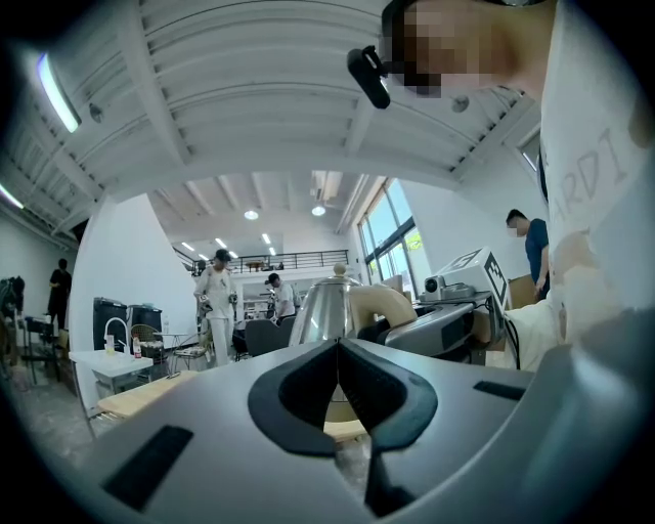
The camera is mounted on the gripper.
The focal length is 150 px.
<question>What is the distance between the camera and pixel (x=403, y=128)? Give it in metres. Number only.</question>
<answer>1.39</answer>
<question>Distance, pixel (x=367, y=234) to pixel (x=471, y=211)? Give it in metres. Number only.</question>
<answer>4.53</answer>
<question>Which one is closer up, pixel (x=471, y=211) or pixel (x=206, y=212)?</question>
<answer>pixel (x=471, y=211)</answer>
